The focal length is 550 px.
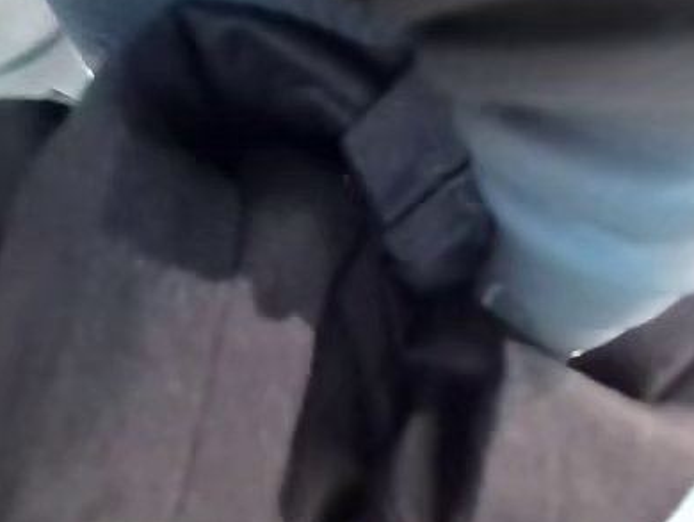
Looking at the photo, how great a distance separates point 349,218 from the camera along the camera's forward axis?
0.085 m

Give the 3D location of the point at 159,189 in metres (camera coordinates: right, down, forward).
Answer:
(-0.026, -0.010, 0.077)

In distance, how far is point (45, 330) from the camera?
2.28 inches

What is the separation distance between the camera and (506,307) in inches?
3.37

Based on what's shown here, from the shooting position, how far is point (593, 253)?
0.071 meters

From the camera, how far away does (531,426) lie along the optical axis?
8.6 cm

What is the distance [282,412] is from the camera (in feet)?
0.216

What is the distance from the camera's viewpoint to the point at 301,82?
0.258 ft

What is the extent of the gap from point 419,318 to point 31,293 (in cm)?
5.5

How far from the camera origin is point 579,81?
0.057 metres

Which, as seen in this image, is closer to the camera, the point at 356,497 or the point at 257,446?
the point at 257,446

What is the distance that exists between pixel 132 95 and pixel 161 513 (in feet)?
0.173

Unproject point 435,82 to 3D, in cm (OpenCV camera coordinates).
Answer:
(1.0, -2.1, 7.0)

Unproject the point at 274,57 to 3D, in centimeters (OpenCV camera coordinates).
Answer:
(-1.0, -2.7, 7.8)

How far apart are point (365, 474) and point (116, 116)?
66 mm

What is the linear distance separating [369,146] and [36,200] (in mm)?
46

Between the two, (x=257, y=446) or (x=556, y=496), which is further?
(x=556, y=496)

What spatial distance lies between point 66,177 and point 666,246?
0.075m

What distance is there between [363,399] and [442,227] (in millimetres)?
30

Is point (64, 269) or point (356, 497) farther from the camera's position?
point (356, 497)

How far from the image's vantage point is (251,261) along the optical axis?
0.079 metres
